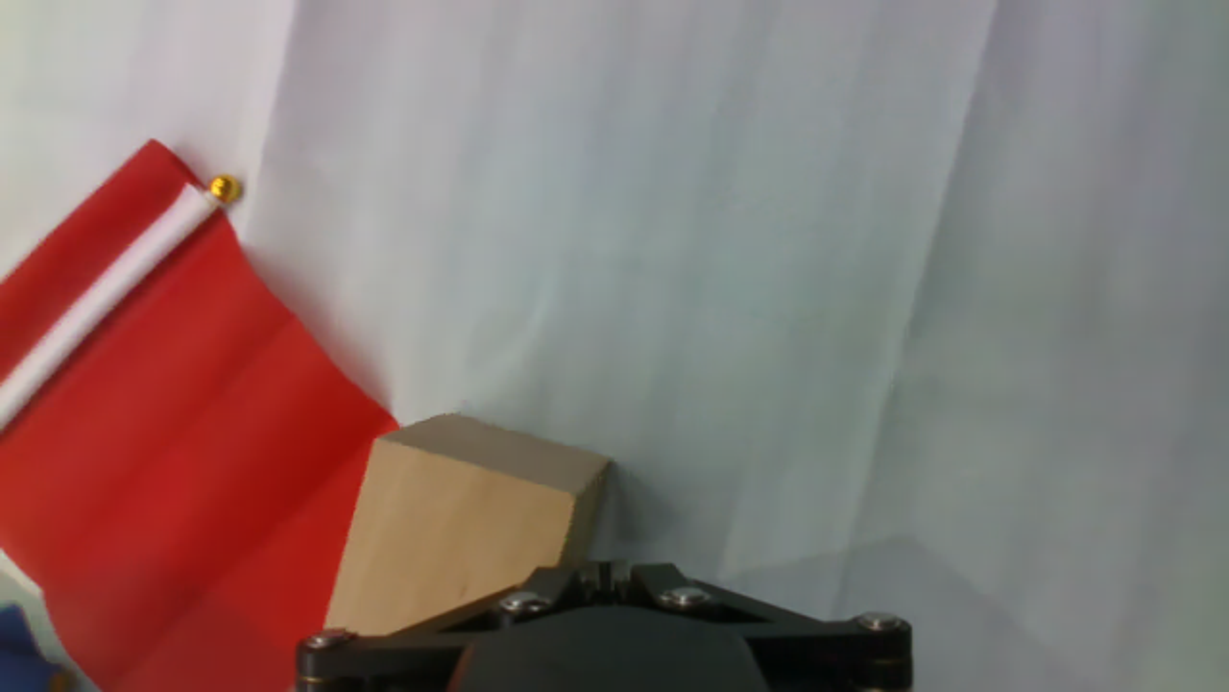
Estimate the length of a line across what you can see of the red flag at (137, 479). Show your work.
Real span ≈ 13.3 cm
Edge pixels: (24, 571), (312, 338)
Apparent span = √((312 - 24)² + (571 - 338)²) = 370 px
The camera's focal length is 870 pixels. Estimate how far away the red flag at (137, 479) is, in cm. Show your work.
Depth = focal length × real span / apparent span = 870 × 13.3 / 370 = 31.3 cm
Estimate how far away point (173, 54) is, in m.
0.297
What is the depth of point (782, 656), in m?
0.119
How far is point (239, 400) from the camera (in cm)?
29.6
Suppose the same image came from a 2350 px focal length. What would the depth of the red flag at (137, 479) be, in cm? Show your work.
Depth = focal length × real span / apparent span = 2350 × 13.3 / 370 = 84.5 cm
